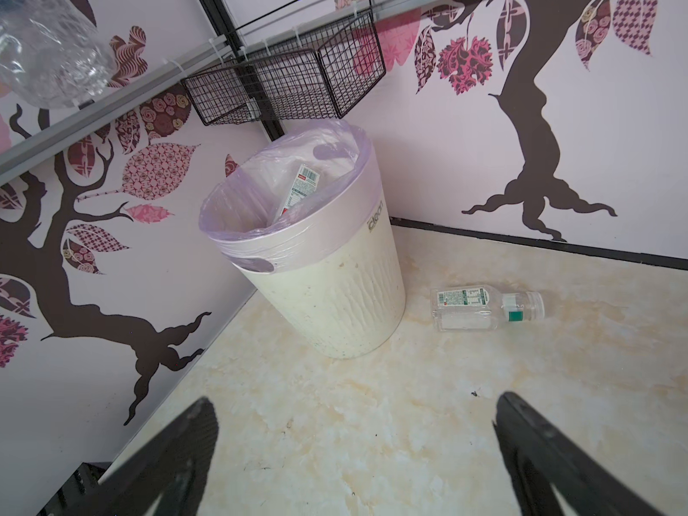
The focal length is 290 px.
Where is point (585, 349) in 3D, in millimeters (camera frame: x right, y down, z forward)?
(341, 121, 399)

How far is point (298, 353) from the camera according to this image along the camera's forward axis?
0.572 metres

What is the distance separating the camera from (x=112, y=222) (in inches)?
21.71

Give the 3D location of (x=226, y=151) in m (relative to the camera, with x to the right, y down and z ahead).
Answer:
(-0.276, -0.238, 0.685)

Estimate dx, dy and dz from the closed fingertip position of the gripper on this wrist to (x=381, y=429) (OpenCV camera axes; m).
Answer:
(0.053, 0.189, 0.336)

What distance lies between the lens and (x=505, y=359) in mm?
430

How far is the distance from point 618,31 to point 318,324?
20.79 inches

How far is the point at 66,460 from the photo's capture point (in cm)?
57.1

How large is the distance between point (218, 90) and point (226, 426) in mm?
621

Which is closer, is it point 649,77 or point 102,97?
point 649,77

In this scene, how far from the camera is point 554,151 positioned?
46.0cm

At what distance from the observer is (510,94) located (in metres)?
0.438

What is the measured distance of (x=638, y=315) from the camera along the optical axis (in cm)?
40.2

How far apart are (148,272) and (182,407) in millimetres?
261

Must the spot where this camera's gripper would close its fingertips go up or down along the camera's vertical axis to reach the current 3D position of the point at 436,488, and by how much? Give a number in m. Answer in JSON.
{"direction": "down", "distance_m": 0.221}

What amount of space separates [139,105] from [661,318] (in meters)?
0.908

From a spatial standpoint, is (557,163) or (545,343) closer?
(545,343)

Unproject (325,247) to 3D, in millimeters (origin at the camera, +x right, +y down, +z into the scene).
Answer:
(-21, -13, 338)

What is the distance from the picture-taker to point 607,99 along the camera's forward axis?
1.246 feet

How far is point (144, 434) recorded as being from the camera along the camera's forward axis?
578mm

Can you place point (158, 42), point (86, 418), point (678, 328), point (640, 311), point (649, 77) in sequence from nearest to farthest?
point (649, 77), point (678, 328), point (640, 311), point (158, 42), point (86, 418)

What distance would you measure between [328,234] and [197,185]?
0.463 metres

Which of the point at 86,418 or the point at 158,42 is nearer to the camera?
the point at 158,42

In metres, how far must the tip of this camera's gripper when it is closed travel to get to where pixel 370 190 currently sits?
0.289

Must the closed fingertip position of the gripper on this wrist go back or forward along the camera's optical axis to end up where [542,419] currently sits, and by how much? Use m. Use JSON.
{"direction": "back", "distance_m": 0.021}

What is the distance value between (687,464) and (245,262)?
523 mm

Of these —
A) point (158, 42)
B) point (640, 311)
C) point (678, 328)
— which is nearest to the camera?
point (678, 328)
